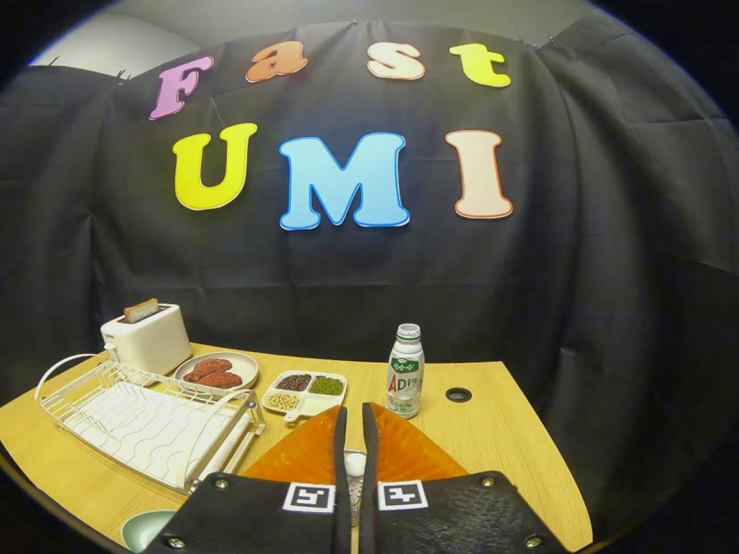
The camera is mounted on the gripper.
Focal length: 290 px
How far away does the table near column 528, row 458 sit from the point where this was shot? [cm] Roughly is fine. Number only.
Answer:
32
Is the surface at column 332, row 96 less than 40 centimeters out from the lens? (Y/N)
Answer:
N.
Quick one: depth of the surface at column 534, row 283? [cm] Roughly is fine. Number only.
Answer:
74
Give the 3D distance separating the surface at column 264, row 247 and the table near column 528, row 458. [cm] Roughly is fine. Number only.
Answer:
82
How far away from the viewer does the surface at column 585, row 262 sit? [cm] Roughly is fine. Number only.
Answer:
65
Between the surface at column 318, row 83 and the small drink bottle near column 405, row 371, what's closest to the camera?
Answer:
small drink bottle near column 405, row 371
